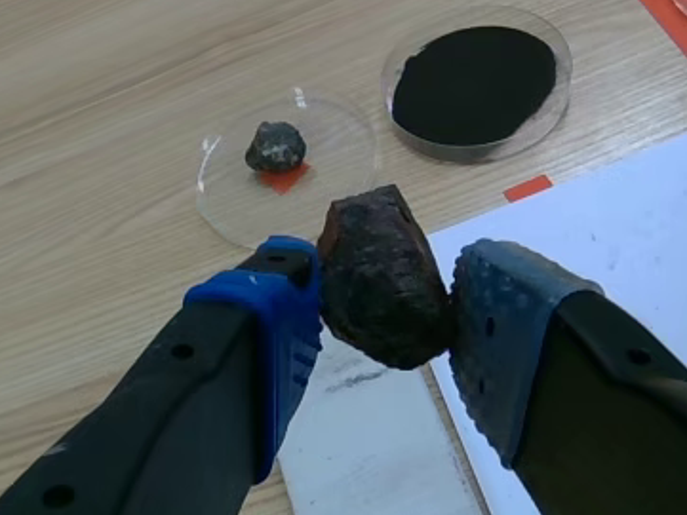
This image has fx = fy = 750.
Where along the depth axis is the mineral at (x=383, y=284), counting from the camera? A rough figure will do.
Its depth is about 140 millimeters.
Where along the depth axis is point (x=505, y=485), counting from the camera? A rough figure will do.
Its depth is about 262 millimeters.
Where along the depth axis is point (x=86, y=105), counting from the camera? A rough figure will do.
Its depth is about 427 millimeters.
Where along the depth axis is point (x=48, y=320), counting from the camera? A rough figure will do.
Its depth is about 353 millimeters.
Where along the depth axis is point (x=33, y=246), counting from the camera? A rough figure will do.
Its depth is about 380 millimeters.
